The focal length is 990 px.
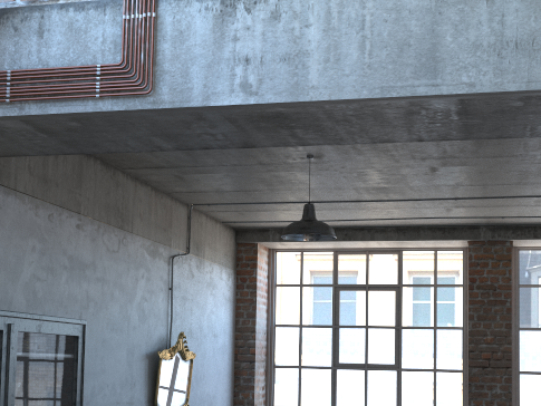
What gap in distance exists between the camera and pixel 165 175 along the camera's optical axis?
10.2m

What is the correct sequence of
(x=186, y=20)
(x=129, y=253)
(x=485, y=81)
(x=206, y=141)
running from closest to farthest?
1. (x=485, y=81)
2. (x=186, y=20)
3. (x=206, y=141)
4. (x=129, y=253)

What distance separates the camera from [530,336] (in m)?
13.8

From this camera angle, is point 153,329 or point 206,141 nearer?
point 206,141

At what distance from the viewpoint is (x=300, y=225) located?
28.9 feet

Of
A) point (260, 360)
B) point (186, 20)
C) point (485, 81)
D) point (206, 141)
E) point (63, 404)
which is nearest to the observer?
point (485, 81)

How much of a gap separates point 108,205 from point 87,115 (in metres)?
3.78

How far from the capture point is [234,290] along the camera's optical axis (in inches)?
549

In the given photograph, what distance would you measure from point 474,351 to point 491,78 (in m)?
8.45

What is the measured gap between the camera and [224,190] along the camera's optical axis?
10964 millimetres

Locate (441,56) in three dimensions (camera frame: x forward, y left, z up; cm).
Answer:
(532, -90, 77)

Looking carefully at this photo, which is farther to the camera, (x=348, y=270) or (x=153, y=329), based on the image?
(x=348, y=270)

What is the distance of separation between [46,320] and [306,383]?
8.02 m

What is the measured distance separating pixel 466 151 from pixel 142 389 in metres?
4.17

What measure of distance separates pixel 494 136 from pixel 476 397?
756cm

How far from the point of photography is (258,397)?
13.9 m

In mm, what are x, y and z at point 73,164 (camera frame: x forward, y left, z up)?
(8764, 1755, 341)

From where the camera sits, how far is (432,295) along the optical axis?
14152 millimetres

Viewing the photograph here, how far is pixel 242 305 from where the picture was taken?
14.0m

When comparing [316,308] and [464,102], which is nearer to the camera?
[464,102]

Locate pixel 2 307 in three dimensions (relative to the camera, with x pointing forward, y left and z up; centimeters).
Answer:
(744, 204, -79)

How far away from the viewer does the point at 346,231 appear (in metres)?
13.7

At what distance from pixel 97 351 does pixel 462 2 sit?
525 cm
